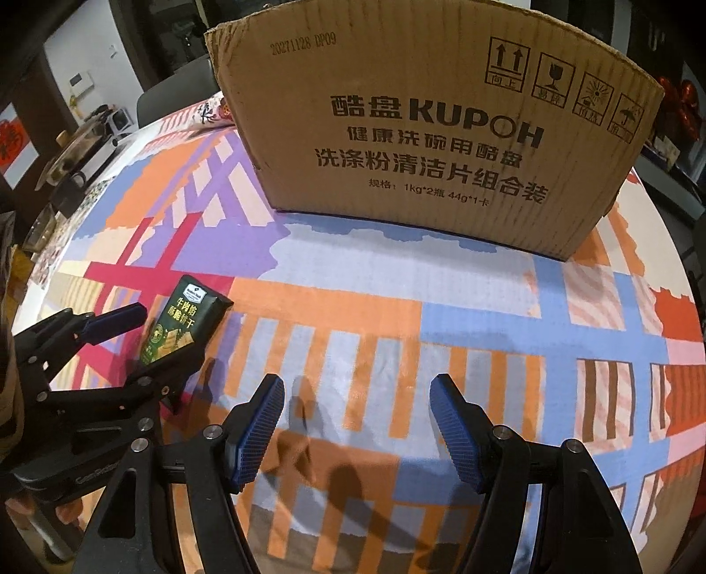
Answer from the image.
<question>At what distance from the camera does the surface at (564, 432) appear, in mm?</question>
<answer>109</answer>
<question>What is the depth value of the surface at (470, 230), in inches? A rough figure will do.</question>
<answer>6</answer>
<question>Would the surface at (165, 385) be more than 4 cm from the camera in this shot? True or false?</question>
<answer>True.</answer>
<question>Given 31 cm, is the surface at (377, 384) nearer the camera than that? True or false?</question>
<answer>True.</answer>
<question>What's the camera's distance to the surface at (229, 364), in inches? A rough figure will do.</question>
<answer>6</answer>
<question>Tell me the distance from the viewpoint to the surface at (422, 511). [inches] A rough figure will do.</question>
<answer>4</answer>
